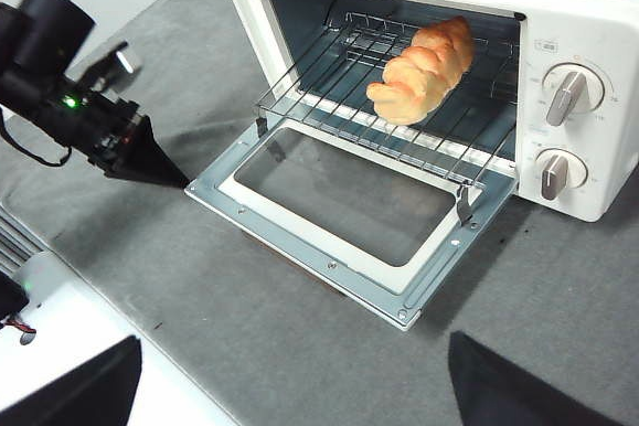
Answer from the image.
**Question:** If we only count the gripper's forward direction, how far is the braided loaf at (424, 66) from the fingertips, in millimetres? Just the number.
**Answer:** 327

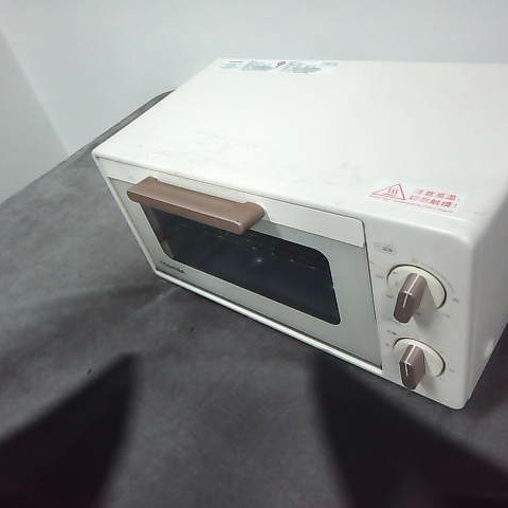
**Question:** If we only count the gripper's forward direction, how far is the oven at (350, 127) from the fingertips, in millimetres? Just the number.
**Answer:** 276

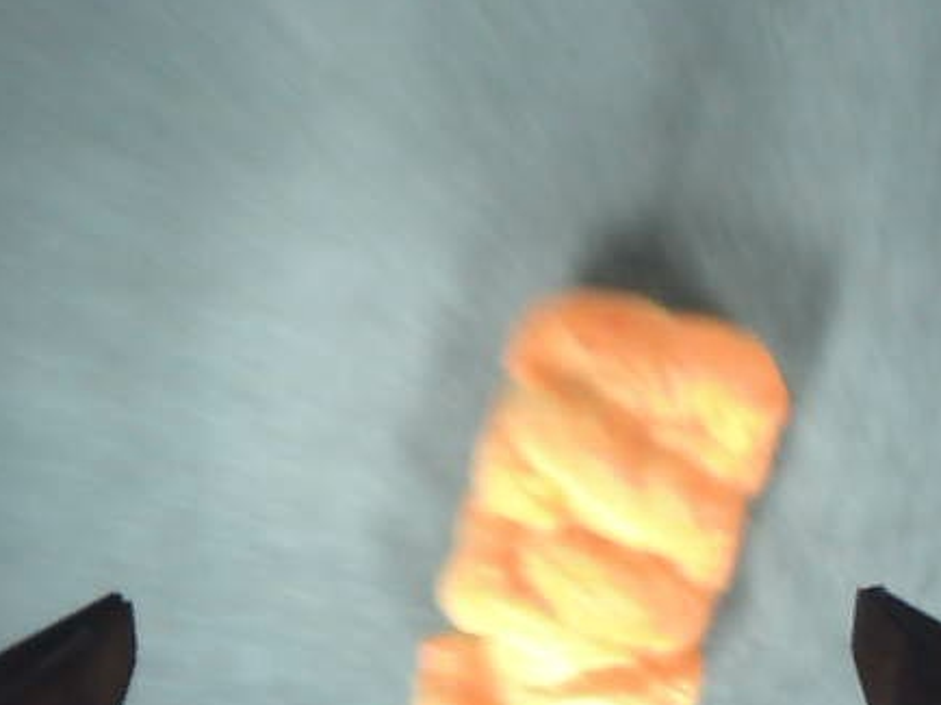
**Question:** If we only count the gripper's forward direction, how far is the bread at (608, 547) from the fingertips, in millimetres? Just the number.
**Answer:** 61

